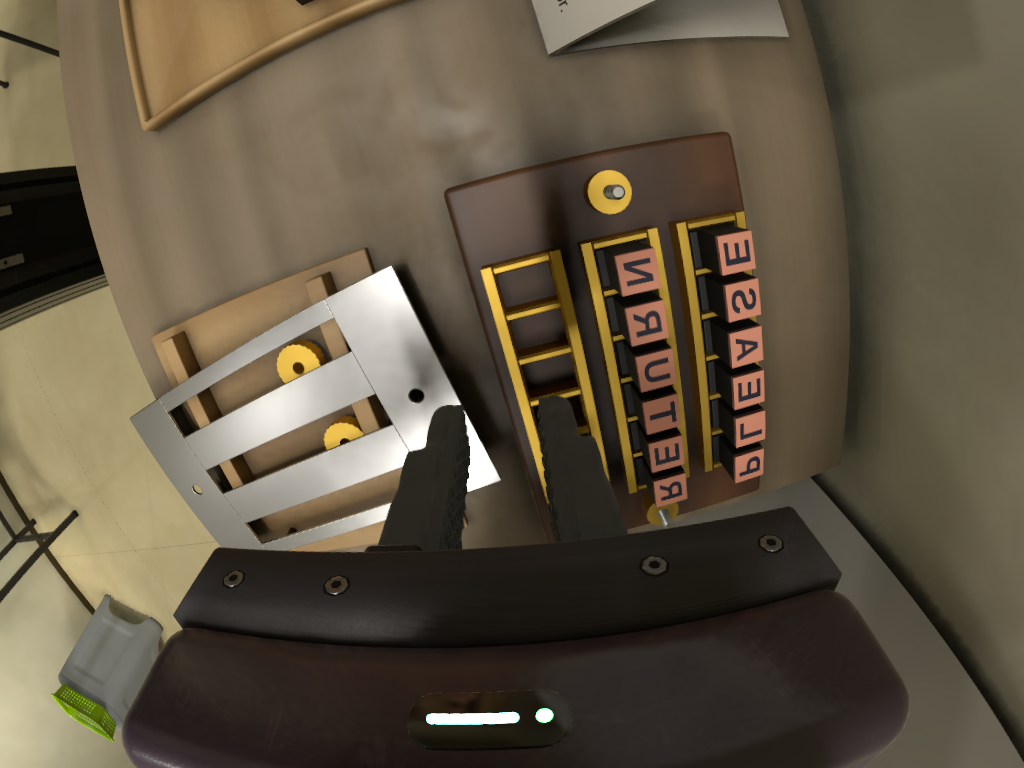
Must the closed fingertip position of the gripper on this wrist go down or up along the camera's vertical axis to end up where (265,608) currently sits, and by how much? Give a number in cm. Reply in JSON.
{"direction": "down", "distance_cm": 2.1}

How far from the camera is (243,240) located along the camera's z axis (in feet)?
0.687

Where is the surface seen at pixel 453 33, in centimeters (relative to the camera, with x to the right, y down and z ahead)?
(-2.7, -16.2, 17.5)

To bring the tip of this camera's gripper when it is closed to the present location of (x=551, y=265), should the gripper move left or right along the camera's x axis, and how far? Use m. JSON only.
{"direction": "right", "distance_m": 0.019}

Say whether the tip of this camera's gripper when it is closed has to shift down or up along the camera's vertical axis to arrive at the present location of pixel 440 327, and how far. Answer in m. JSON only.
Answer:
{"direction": "up", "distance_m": 0.043}

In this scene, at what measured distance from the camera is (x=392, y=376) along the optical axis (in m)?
0.218

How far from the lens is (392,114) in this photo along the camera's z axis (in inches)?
7.48

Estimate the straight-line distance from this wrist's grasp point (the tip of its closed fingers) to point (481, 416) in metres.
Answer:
0.090

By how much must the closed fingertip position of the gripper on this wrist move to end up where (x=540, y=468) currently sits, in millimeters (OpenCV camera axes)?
(17, 26, 61)

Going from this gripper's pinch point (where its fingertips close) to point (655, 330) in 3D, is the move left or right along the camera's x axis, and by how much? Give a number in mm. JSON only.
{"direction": "right", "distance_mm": 59}

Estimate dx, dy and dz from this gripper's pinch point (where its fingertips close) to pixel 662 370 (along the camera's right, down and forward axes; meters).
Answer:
(0.064, -0.020, 0.020)

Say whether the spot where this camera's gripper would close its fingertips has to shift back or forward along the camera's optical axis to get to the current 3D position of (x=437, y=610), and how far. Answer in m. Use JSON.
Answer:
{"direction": "back", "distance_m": 0.101}

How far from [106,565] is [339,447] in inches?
84.00

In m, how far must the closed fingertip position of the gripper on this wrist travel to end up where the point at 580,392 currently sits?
0.058

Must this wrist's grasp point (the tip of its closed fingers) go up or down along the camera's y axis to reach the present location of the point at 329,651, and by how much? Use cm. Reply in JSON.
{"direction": "down", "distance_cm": 2.3}

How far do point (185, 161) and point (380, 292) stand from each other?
0.140 metres

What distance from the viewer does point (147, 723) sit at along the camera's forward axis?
0.125ft

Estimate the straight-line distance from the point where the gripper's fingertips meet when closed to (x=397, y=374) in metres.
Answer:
0.077

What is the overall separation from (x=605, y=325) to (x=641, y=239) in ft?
0.131

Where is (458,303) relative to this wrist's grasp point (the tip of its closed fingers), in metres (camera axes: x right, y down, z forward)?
(-0.023, -0.054, 0.064)
